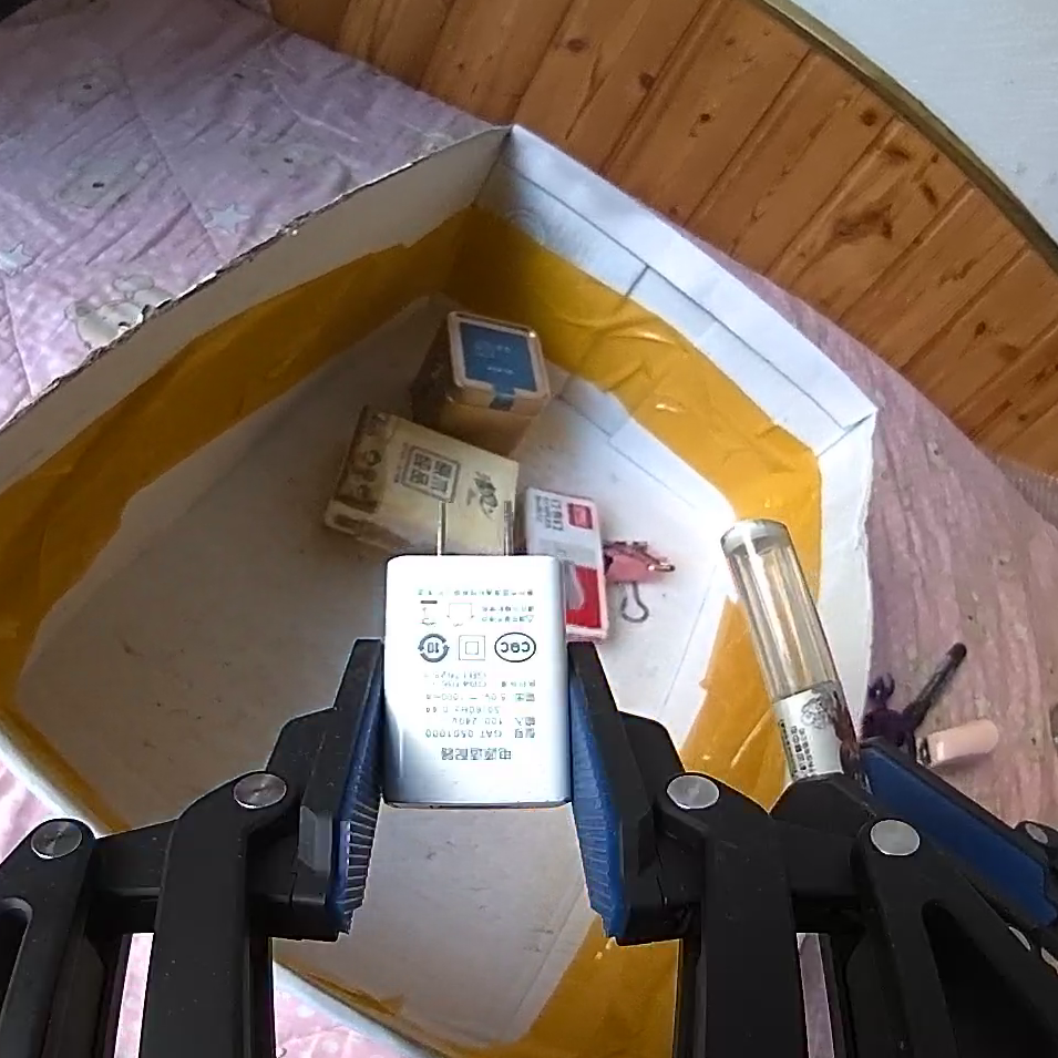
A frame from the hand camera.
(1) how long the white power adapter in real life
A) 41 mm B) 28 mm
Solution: A)
